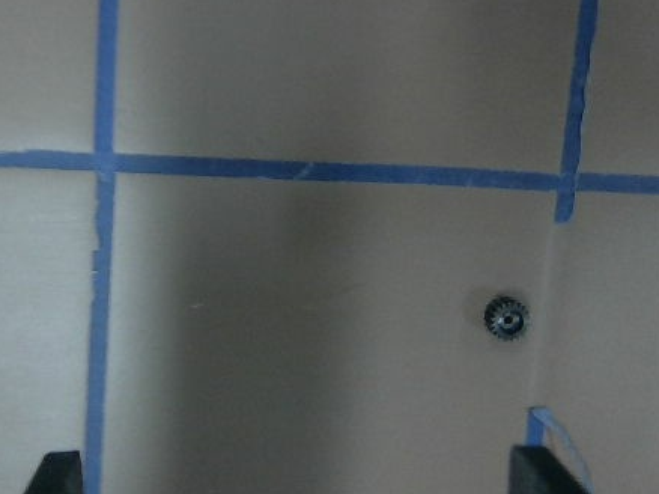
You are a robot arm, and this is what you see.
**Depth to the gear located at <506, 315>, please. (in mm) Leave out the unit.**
335

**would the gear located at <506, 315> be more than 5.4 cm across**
No.

